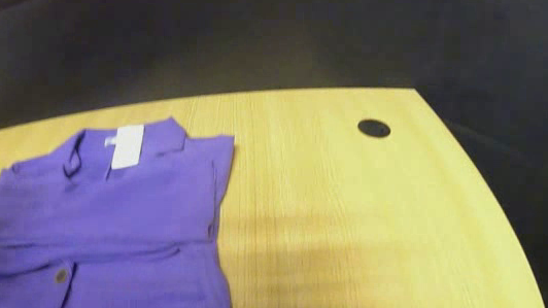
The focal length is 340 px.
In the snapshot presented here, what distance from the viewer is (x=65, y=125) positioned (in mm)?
609

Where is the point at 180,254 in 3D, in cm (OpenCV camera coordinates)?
(-9.8, 12.2, 32.7)

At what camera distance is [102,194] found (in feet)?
1.395

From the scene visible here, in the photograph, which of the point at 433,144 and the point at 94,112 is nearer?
the point at 433,144

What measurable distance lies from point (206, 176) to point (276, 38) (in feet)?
0.996

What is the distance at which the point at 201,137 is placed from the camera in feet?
1.780

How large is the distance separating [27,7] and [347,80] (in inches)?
24.19

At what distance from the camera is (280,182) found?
446 millimetres

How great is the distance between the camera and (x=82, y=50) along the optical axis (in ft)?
1.661

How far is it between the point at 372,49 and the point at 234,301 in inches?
20.99

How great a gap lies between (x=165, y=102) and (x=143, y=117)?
0.216 ft

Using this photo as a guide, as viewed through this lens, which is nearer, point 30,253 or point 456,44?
point 30,253

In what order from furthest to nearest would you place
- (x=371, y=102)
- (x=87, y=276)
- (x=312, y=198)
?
(x=371, y=102), (x=312, y=198), (x=87, y=276)

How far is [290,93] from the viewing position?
0.660 meters

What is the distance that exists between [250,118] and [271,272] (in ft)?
1.106

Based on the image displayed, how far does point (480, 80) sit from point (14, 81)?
99.3 centimetres

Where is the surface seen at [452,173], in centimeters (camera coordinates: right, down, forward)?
(28.0, 2.3, 46.2)

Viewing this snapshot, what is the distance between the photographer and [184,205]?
1.317 feet

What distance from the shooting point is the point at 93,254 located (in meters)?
0.317

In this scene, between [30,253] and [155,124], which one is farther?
[155,124]

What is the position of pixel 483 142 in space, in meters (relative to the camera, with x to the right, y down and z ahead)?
(0.524, -0.054, 0.704)

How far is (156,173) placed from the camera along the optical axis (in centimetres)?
45.9

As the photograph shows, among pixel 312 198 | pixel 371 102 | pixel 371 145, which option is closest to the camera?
pixel 312 198
